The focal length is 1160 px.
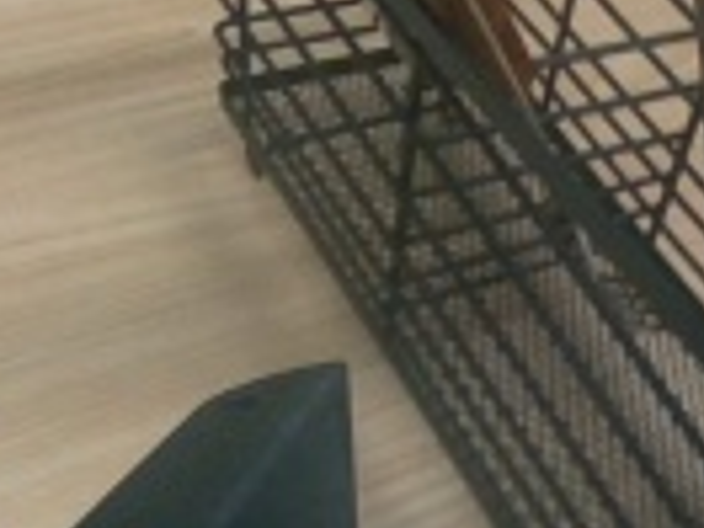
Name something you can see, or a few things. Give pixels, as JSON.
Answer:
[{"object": "basket", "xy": [632, 301]}]

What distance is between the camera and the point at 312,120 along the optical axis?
33.1 cm

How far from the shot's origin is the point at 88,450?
0.938 ft

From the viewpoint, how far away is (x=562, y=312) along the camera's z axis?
1.032 ft

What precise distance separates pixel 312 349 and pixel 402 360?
0.086ft

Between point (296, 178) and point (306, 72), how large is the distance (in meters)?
0.030

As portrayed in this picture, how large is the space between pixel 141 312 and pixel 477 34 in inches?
5.71

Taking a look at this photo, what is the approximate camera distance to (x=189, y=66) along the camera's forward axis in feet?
1.252

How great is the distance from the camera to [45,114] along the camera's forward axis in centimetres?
36.3

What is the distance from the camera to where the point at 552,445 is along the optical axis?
289 mm

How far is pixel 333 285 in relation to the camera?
0.322m

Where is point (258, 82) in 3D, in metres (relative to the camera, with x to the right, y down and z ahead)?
(-0.023, -0.048, 0.336)

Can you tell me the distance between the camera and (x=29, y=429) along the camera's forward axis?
0.950ft

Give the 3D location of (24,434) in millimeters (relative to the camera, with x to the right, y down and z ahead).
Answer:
(-73, 40, 289)
